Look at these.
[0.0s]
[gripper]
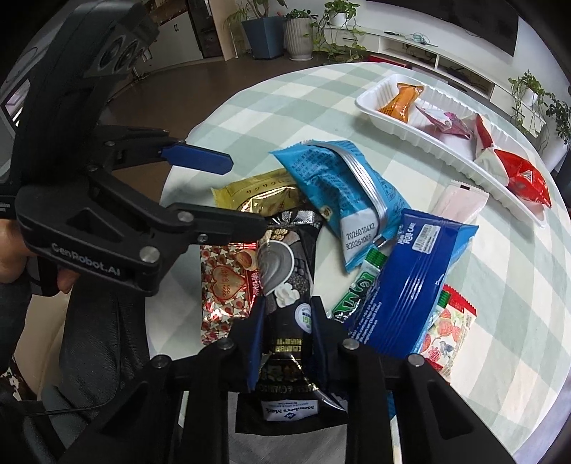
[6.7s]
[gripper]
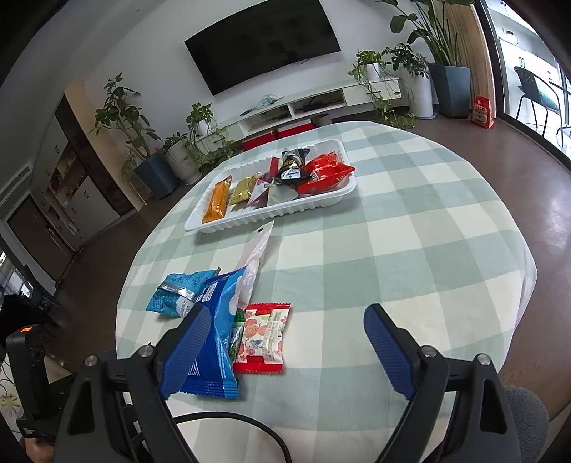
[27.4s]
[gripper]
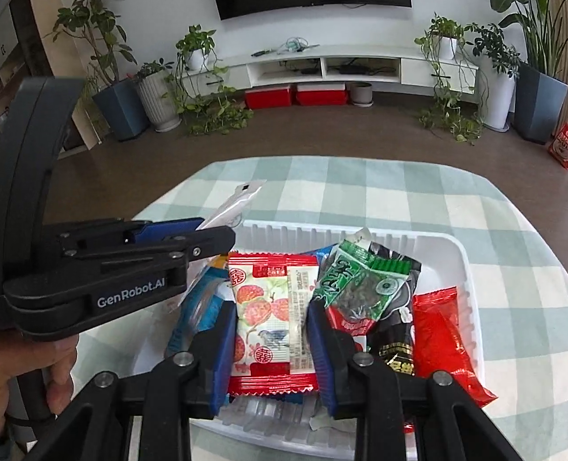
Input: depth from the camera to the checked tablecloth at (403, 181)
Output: 32.9 cm
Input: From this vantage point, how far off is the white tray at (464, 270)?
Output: 20.3 cm
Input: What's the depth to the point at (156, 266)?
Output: 10.4 cm
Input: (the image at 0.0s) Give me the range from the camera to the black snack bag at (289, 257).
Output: 12.3 cm
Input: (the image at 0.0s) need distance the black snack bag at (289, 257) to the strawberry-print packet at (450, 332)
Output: 11.5 cm
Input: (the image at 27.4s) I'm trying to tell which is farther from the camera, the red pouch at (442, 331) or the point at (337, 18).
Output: the point at (337, 18)
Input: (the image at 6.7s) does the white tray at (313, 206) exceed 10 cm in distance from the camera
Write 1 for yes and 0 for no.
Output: 1
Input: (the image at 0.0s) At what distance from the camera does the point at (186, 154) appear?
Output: 14.4 cm
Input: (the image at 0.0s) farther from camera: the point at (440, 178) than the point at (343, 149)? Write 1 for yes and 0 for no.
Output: 1
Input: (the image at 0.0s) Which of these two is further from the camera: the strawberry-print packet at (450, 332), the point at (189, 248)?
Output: the point at (189, 248)
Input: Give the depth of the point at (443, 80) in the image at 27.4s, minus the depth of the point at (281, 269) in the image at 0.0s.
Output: 115.2 cm
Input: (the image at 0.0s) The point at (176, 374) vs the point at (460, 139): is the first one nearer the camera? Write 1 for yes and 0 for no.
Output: 1
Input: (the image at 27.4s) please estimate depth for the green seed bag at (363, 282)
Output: 18.1 cm
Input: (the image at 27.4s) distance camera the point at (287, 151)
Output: 138.8 cm
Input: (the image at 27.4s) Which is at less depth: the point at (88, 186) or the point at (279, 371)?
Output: the point at (279, 371)
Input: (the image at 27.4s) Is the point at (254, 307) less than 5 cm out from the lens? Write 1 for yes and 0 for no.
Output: 0
